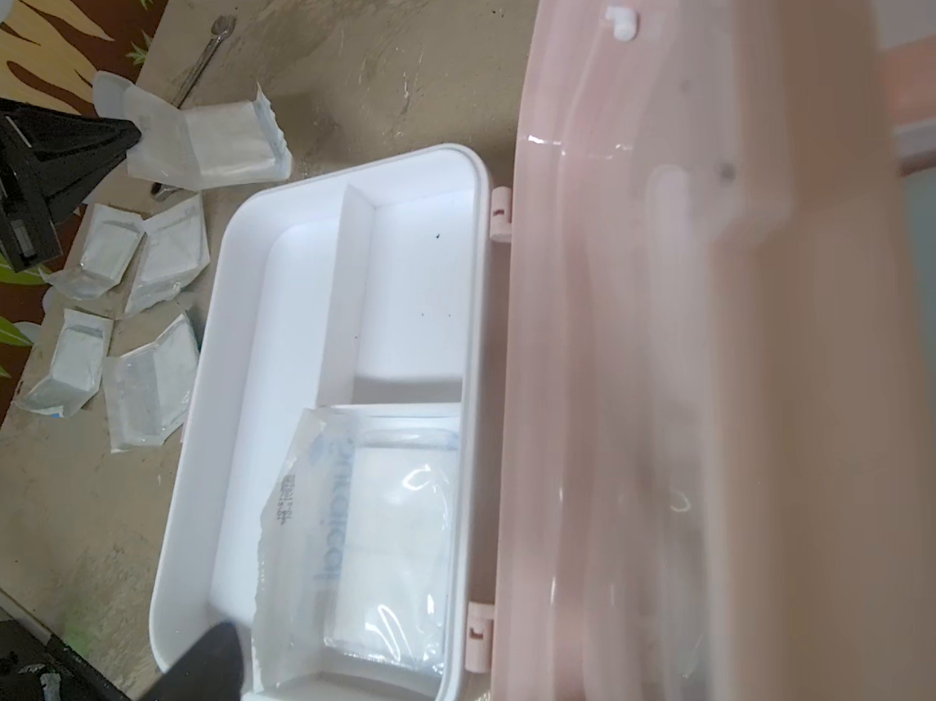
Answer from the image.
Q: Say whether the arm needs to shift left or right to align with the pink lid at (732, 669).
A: right
